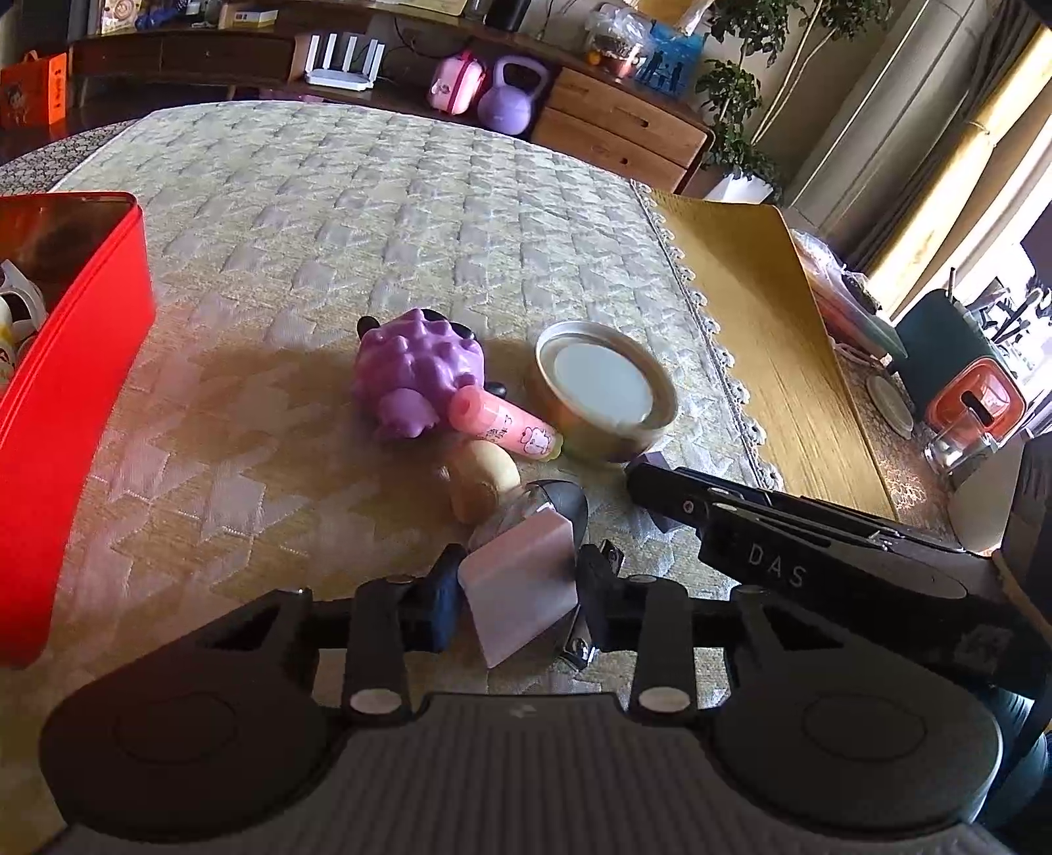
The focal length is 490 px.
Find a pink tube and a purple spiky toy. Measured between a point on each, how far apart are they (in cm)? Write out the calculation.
Pink tube: pixel (507, 428), depth ≈ 17.9 cm
Purple spiky toy: pixel (415, 379), depth ≈ 16.8 cm
Gap in the image plane ≈ 3.6 cm
Depth gap = 17.9 - 16.8 = 1.1 cm
Straight-line distance = √(gap in the image plane² + depth gap²) = √(3.6² + 1.1²) = 3.8 cm
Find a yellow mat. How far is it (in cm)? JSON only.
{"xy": [757, 316], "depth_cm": 40.7}
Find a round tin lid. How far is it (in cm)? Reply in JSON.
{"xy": [609, 392], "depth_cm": 22.8}
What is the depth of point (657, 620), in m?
0.081
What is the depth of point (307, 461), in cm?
17.6
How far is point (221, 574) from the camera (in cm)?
13.9
